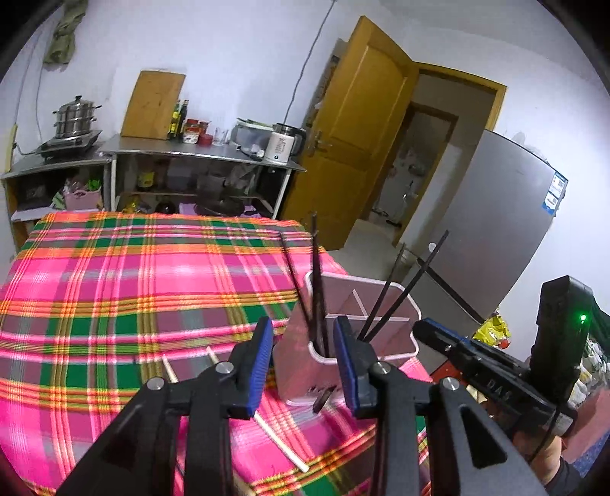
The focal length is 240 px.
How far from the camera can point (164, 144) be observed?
1.009 meters

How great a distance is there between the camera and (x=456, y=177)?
2196mm

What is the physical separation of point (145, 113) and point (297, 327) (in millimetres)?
1505

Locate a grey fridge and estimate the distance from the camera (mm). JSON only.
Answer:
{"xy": [496, 229], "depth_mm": 760}

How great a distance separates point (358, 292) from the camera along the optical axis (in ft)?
0.955

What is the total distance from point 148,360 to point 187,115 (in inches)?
59.12

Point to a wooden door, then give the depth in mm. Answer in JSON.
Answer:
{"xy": [355, 134], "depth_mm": 1508}

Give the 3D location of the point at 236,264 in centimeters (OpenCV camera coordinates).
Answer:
(-12.5, 0.4, 44.3)

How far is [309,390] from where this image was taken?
24.9 cm

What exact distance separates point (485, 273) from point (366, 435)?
37.57 inches

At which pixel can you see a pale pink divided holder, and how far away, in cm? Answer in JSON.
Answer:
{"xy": [381, 343], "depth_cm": 28.9}

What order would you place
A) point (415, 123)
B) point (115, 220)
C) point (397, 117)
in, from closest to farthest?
point (115, 220)
point (397, 117)
point (415, 123)

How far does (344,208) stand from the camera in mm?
1961

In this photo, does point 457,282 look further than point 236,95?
No

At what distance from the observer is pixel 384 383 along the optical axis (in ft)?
0.225

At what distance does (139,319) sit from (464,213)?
3.940 feet

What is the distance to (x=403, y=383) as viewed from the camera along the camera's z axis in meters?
0.067

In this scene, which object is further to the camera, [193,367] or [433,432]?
[193,367]

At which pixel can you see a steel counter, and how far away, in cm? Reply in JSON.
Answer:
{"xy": [198, 153], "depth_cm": 101.3}

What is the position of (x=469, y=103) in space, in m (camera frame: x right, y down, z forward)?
(2.039, -1.936, 1.791)

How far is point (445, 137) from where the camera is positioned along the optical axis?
220.4cm
